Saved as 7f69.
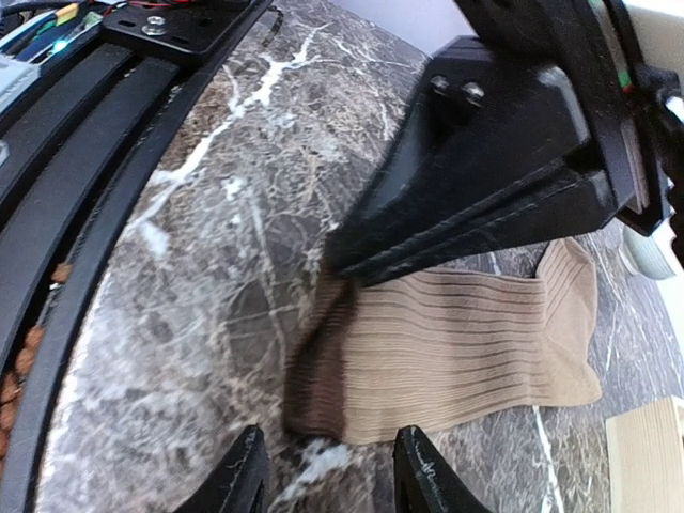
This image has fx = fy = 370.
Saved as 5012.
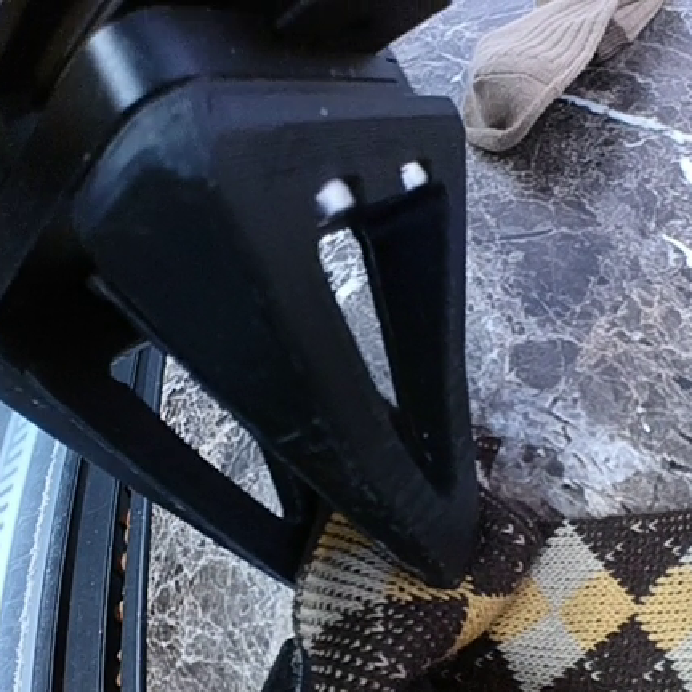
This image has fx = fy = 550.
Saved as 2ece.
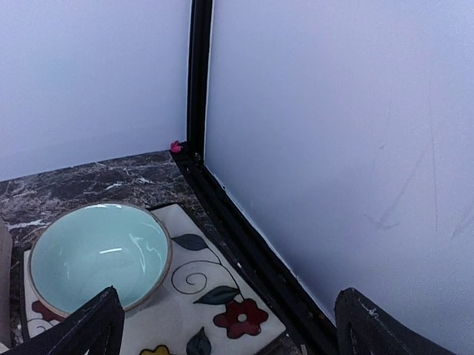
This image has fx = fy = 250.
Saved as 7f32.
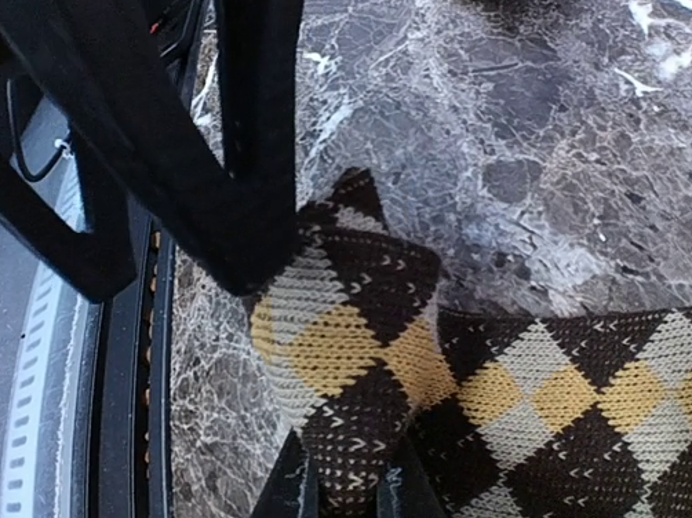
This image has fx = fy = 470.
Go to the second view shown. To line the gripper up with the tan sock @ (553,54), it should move 7.3 centimetres to the right and 12.4 centimetres up.
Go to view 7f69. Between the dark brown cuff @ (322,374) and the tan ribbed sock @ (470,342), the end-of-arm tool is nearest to the dark brown cuff.
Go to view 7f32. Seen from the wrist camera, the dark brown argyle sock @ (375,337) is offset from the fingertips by 0.5 centimetres to the right.
